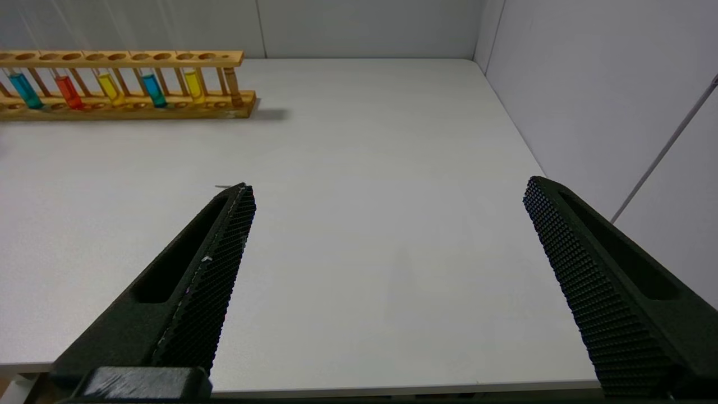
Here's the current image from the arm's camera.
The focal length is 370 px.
### Which is more close to camera, the spot at pixel (682, 349) or the spot at pixel (539, 116)?
spot at pixel (682, 349)

### The spot at pixel (37, 261) — depth (centimetres)? No need to be exact. Just the number.
30

### Give me the depth of the spot at pixel (466, 154). (Unit: centimetres) No need to be exact. Just the number.
54

### Kindly provide the distance between the spot at pixel (682, 349) and the spot at pixel (519, 130). (Unit: centimetres) No need to be exact. Just the number.
58

### Could you estimate how far the spot at pixel (106, 86) is from the camera (centimetres)? No need to be exact. Just the number.
57

### Find the depth of the spot at pixel (515, 313). (Unit: centimetres) No need to be exact. Just the number.
33

### I need to know: is the spot at pixel (519, 130) over 100 cm from the camera?
No.

